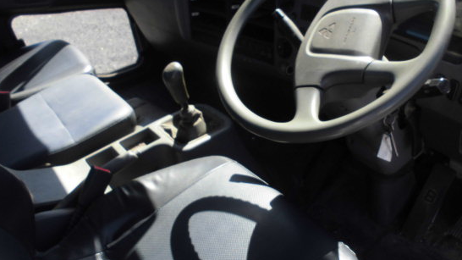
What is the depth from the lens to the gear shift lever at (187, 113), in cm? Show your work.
Edge pixels: (175, 61), (192, 140)
Actual size parallel to the image plane ≈ 20.0 cm
Apparent size = √((192 − 175)² + (140 − 61)²) = 81 px
Focal length ≈ 410 px
Depth = focal length × actual size ÷ apparent size = 410 × 20.0 ÷ 81 = 101.2 cm
